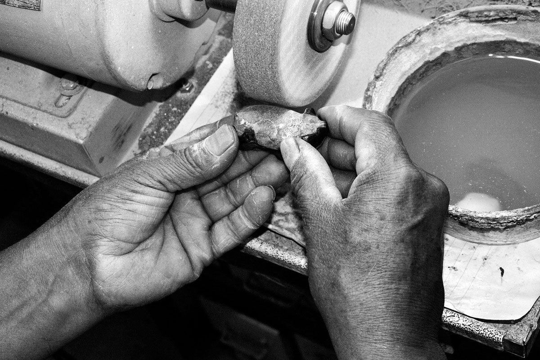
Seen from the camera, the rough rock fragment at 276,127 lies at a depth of 62.2 centimetres.
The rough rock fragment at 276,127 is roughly 3.4 centimetres across.
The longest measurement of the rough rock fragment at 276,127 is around 7.0 centimetres.
